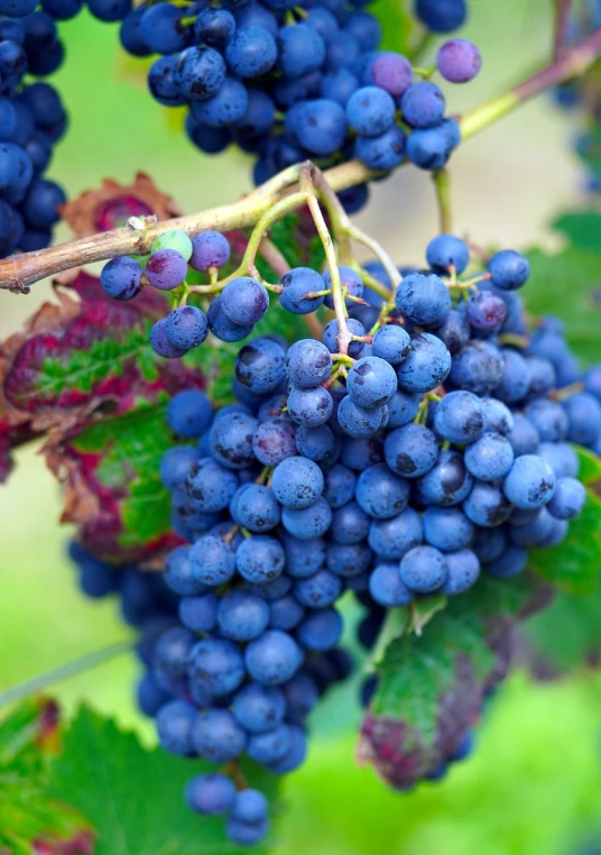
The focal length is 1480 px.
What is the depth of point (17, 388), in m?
0.37
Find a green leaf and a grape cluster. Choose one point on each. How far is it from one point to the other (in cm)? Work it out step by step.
Green leaf: at (442, 654), depth ≈ 40.9 cm
Grape cluster: at (354, 495), depth ≈ 35.3 cm
Offset in the image plane ≈ 5.4 cm
Depth offset = 40.9 − 35.3 = 5.6 cm
Straight-line distance = √(offset in the image plane² + depth offset²) = √(5.4² + 5.6²) = 7.8 cm
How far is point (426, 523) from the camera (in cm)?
35.6
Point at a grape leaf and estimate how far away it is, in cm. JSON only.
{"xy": [442, 680], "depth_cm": 40.6}
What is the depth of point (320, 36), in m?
0.37
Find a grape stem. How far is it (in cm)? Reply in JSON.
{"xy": [330, 256], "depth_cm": 32.8}
